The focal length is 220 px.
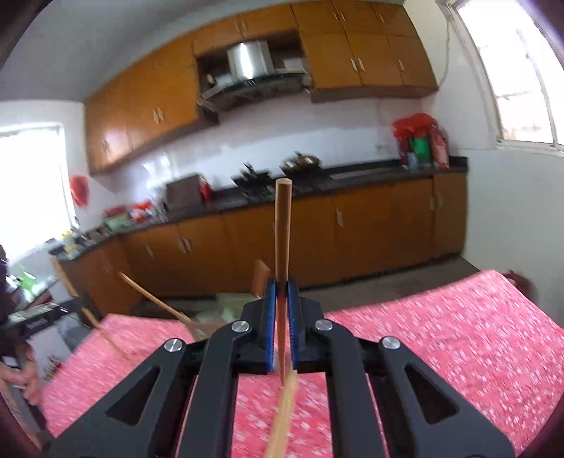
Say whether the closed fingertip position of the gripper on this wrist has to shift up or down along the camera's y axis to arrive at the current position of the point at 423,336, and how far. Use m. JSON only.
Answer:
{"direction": "down", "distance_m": 0.171}

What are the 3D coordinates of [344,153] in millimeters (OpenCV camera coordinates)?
(564, -681, 1826)

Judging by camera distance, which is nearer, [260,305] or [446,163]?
[260,305]

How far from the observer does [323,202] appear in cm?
140.9

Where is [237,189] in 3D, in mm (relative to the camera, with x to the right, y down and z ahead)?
(-413, -370, 1987)

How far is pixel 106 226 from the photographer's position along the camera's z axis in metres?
1.92

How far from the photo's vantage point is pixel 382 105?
5.416 feet

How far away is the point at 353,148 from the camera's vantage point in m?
1.80

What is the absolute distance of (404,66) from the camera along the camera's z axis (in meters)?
1.19

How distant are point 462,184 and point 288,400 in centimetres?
182.6

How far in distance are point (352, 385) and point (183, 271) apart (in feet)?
6.07

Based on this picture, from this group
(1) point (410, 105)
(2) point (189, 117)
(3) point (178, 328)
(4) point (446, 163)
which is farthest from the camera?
(1) point (410, 105)

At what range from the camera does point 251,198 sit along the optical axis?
152.5 centimetres

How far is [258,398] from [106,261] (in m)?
1.89

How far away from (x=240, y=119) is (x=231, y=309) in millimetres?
1893

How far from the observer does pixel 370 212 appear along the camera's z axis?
1399 mm

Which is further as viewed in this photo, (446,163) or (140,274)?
(140,274)

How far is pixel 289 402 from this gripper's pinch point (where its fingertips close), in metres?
0.27

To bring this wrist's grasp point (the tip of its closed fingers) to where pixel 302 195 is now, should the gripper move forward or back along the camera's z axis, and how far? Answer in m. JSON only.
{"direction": "forward", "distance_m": 1.277}

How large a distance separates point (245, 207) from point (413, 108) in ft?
6.13

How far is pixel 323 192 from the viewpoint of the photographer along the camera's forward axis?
4.562 ft

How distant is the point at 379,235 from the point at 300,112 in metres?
1.25

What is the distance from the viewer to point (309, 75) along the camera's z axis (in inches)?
53.72

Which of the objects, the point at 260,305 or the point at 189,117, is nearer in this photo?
the point at 260,305

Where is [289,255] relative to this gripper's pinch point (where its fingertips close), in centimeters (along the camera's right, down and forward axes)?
(5.3, 15.5, 141.3)

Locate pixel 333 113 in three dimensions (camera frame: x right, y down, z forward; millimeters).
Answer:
(463, -1038, 1733)

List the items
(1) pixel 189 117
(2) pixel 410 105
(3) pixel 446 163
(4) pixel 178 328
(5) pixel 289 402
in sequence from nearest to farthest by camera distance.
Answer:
(5) pixel 289 402 → (4) pixel 178 328 → (3) pixel 446 163 → (1) pixel 189 117 → (2) pixel 410 105
